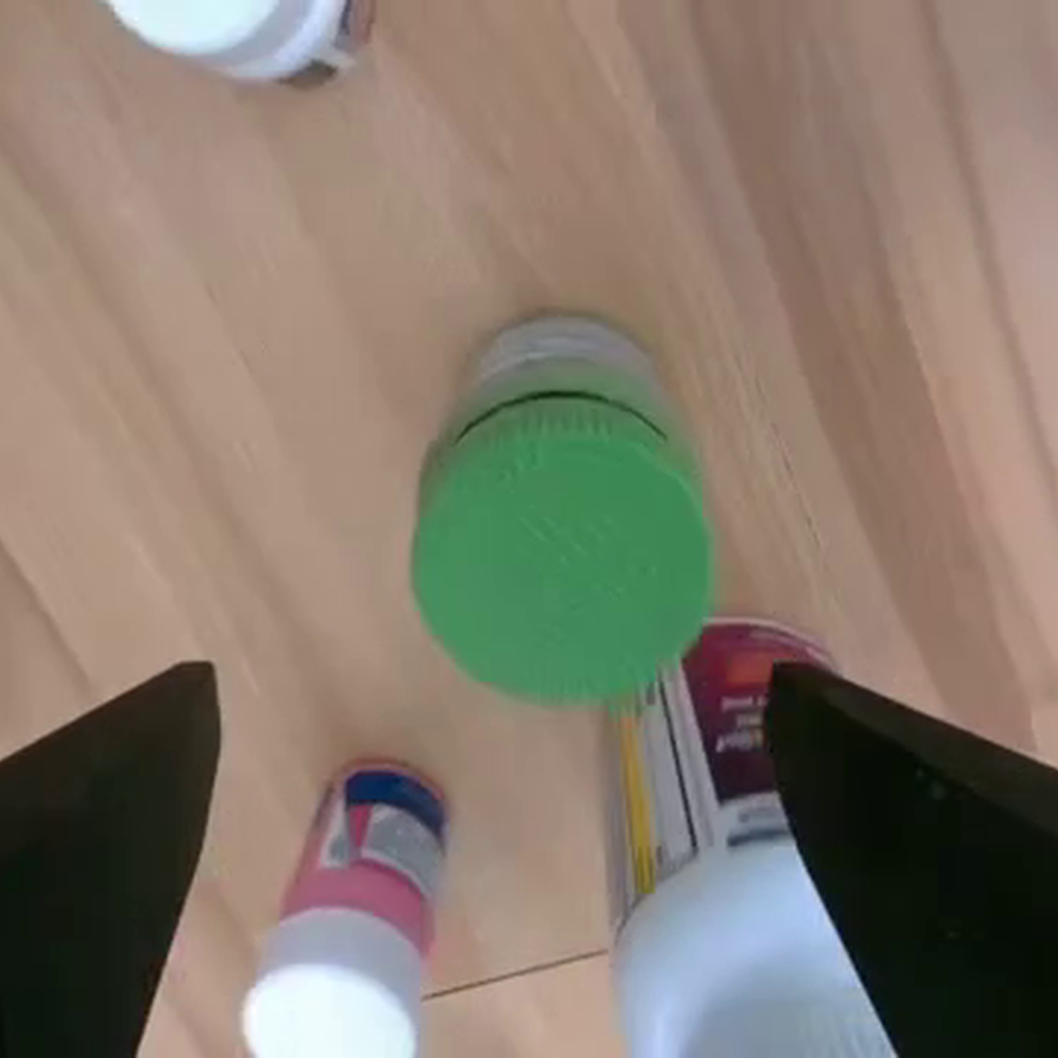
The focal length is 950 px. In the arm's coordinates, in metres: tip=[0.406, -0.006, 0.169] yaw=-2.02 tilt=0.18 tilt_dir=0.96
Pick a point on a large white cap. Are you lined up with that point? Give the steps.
Large white cap: pixel (333, 1003)
Where the gripper would land: (527, 594)
Offset right in the image ≈ -0.038 m
Offset up in the image ≈ -0.105 m
Image right, in the arm's axes = (cos(yaw), sin(yaw)) = (cos(-2.02), sin(-2.02)) = (-0.434, -0.901)
Image up, in the arm's axes = (-sin(yaw), cos(yaw)) = (0.901, -0.434)
Move = offset right × image right + offset up × image up = -0.038 × (-0.434, -0.901) + (-0.105) × (0.901, -0.434) = (-0.078, 0.080) m
Target = tip + move = (0.406, -0.006) + (-0.078, 0.080) = (0.328, 0.074) m
Length of the move = √((-0.078)² + 0.080²) = 0.112 m
Lined up (within 0.02 m)? 0.112 ≥ 0.02, so no
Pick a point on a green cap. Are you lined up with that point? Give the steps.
Green cap: pixel (559, 533)
Where the gripper would land: (527, 594)
Offset right in the image ≈ 0.004 m
Offset up in the image ≈ 0.010 m
Image right, in the arm's axes = (cos(yaw), sin(yaw)) = (cos(-2.02), sin(-2.02)) = (-0.434, -0.901)
Image up, in the arm's axes = (-sin(yaw), cos(yaw)) = (0.901, -0.434)
Move = offset right × image right + offset up × image up = 0.004 × (-0.434, -0.901) + 0.010 × (0.901, -0.434) = (0.007, -0.008) m
Target = tip + move = (0.406, -0.006) + (0.007, -0.008) = (0.413, -0.014) m
Length of the move = √(0.007² + (-0.008)²) = 0.011 m
Lined up (within 0.02 m)? 0.011 < 0.02, so yes
